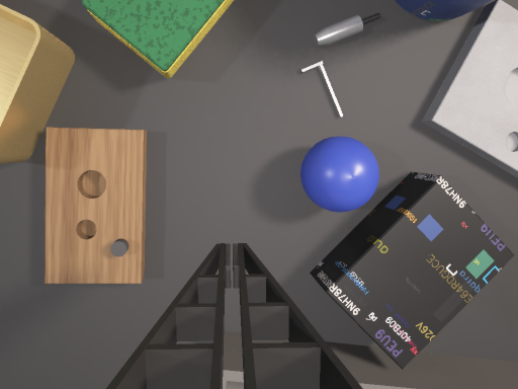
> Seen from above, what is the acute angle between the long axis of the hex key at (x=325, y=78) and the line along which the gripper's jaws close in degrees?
67
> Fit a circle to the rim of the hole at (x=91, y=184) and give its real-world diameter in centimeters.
1.6
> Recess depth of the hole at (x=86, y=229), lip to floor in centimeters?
0.9
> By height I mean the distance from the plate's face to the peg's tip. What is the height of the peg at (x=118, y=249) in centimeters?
0.6
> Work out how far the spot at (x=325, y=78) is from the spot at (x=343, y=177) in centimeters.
6.9
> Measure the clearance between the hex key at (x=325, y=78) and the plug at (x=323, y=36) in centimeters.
0.9
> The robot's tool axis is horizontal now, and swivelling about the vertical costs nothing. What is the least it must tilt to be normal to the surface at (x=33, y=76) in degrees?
0
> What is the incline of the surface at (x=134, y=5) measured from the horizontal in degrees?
0
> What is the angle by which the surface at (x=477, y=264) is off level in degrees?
0
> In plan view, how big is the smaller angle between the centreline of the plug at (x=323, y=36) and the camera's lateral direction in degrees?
22
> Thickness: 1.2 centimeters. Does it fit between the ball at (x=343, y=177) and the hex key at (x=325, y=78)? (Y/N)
Y
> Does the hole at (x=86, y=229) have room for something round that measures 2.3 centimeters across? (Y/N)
N
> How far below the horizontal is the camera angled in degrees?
79
